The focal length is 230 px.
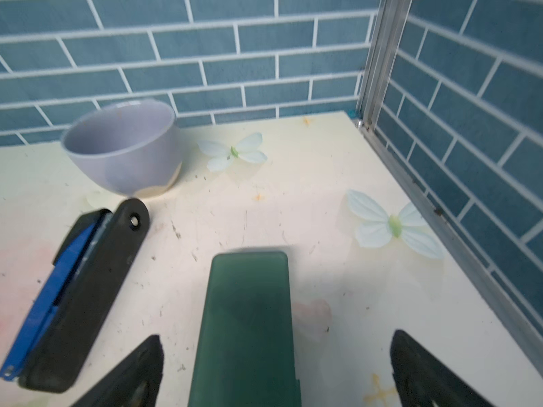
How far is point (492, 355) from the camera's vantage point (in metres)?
0.17

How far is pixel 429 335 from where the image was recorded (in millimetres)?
181

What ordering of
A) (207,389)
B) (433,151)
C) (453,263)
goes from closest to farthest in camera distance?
(207,389) → (453,263) → (433,151)

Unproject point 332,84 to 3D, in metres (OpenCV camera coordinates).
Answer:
(0.116, -0.209, 0.438)

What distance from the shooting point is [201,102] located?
0.42 meters

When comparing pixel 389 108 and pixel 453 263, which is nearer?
pixel 453 263

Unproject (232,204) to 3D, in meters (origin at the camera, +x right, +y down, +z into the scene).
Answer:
(-0.048, 0.002, 0.286)

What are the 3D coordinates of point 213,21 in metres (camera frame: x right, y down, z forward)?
(-0.085, -0.249, 0.344)

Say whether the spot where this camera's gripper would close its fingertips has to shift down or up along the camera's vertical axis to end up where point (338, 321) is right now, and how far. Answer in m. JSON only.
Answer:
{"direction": "down", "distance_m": 0.039}

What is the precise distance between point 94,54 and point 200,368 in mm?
434

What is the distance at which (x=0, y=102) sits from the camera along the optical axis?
381 millimetres

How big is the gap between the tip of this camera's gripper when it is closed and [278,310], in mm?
81

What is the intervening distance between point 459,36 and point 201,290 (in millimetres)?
396

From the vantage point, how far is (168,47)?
1.177 feet

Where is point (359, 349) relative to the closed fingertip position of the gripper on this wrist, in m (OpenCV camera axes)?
(0.069, 0.053, 0.083)

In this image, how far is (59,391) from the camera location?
0.16 m

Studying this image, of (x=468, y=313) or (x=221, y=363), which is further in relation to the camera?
(x=468, y=313)

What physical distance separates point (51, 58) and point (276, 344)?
0.48m

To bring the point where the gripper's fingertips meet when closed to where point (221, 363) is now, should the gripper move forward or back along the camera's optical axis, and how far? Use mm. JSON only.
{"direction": "forward", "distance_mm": 57}

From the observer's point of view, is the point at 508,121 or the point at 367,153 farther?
the point at 367,153

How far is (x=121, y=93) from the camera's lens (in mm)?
394

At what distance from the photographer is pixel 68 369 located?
0.16m

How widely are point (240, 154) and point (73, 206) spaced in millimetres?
226

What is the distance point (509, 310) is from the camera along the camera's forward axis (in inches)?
9.24

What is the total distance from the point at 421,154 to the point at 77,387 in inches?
18.33

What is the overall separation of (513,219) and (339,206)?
0.567ft

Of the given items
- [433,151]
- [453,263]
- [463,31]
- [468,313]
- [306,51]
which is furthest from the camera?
[306,51]
